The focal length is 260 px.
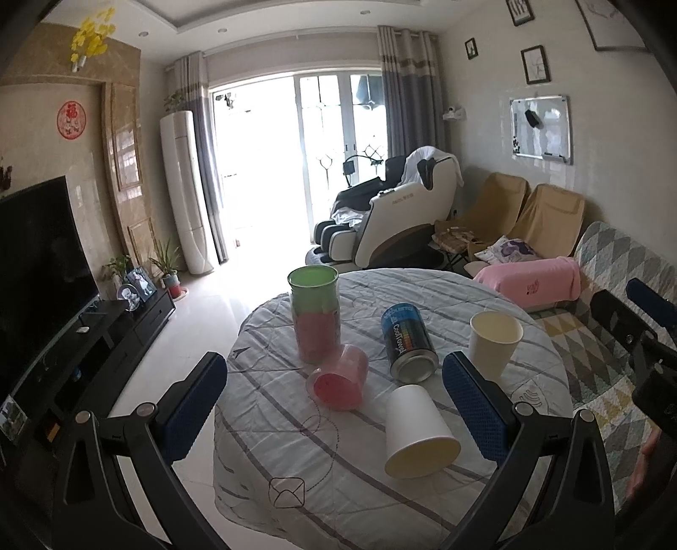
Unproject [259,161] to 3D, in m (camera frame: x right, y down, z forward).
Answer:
(-0.929, -1.494, 2.989)

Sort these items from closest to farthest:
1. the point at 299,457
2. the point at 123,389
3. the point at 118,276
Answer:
the point at 299,457 < the point at 123,389 < the point at 118,276

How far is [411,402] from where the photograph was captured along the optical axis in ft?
0.765

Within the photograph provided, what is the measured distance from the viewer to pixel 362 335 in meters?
0.418

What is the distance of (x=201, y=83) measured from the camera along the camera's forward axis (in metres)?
1.926

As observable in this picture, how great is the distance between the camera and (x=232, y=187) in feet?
10.122

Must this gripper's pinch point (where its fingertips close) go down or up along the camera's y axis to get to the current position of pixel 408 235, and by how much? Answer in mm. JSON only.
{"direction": "up", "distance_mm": 373}

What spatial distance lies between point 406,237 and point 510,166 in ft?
3.482

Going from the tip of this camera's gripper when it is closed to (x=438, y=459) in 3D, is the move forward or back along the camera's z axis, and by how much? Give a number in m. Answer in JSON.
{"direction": "forward", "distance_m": 0.055}

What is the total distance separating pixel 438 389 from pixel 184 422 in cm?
31.5

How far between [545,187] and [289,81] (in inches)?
114.52

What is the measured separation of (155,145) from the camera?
1933 mm

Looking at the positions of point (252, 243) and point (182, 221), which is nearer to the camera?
point (182, 221)

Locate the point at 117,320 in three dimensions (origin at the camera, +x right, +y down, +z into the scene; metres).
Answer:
(-1.447, 0.282, 1.292)

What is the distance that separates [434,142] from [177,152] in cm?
264.1

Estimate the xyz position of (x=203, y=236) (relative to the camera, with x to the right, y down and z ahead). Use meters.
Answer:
(-1.323, -0.433, 2.423)

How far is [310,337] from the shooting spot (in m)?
0.348

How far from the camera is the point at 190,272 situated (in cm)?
253.0

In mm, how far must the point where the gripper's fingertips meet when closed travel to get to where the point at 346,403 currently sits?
188

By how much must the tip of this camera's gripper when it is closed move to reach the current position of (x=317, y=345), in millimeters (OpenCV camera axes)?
(-20, 57, 222)

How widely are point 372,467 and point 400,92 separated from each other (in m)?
2.940

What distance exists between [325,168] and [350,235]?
4.314ft

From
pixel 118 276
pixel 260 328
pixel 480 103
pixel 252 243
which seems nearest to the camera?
pixel 260 328

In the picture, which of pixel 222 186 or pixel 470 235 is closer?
pixel 470 235

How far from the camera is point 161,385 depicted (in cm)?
115.8

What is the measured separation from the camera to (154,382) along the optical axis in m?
1.178

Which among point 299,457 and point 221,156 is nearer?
point 299,457
